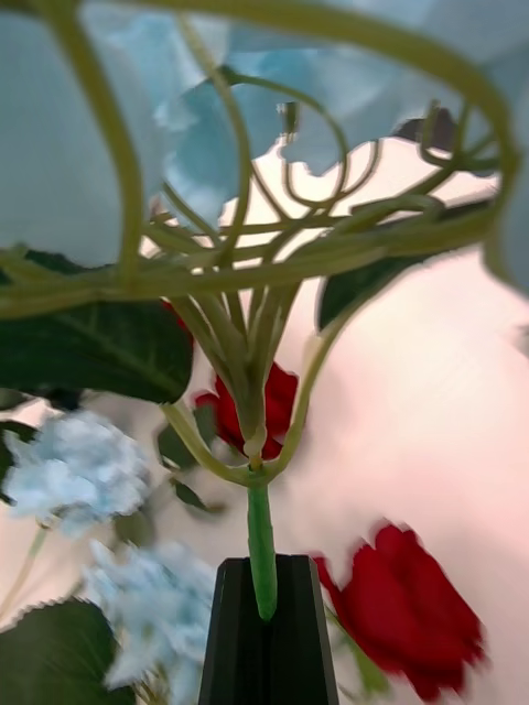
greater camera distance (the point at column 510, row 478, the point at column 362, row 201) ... The point at column 362, row 201.
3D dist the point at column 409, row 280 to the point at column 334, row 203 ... 142 millimetres.
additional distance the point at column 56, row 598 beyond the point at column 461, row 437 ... 121 millimetres.
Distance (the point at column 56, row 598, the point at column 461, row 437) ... 396 millimetres.
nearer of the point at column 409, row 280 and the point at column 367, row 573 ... The point at column 367, row 573.
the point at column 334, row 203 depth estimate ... 460 millimetres.
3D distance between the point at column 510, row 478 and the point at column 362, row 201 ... 297 millimetres.
